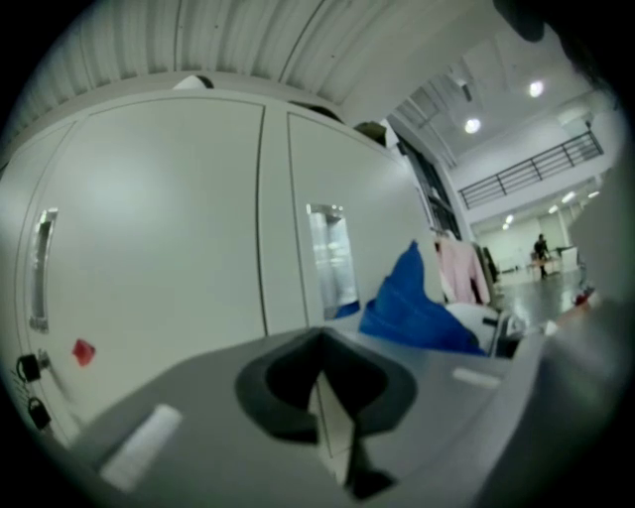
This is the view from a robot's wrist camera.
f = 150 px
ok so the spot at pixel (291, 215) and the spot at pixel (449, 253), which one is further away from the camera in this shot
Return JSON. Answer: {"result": "spot at pixel (449, 253)"}
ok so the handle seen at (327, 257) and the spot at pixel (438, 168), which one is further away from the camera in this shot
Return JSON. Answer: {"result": "spot at pixel (438, 168)"}
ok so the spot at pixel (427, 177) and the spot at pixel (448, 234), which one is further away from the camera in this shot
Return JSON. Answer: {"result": "spot at pixel (427, 177)"}
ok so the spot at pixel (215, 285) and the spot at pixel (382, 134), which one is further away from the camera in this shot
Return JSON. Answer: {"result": "spot at pixel (382, 134)"}
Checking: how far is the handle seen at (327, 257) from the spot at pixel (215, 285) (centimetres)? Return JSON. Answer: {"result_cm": 9.1}
